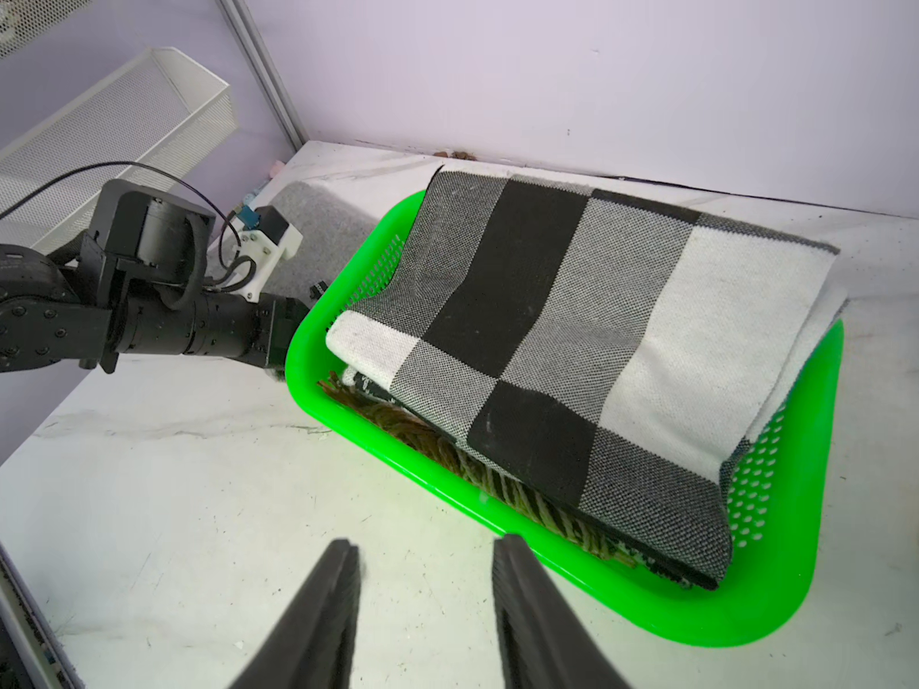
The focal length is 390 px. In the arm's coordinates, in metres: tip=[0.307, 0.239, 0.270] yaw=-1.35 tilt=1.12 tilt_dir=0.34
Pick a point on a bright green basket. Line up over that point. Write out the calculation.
Bright green basket: at (742, 609)
Where the gripper would land: (503, 623)
Error right in the image: about 0.127 m
Error up in the image: about 0.000 m
Image right, in the arm's axes = (cos(yaw), sin(yaw)) = (cos(-1.35), sin(-1.35)) = (0.219, -0.976)
Image up, in the arm's axes = (-sin(yaw), cos(yaw)) = (0.976, 0.219)
Move = error right * image right + error up * image up = 0.127 * (0.219, -0.976) + 0.000 * (0.976, 0.219) = (0.028, -0.124) m
New position = tip + move = (0.307, 0.239) + (0.028, -0.124) = (0.335, 0.115) m
Length of the move = sqrt(0.028^2 + (-0.124)^2) = 0.127 m
Already lined up (within 0.02 m)? 0.127 >= 0.02, so no
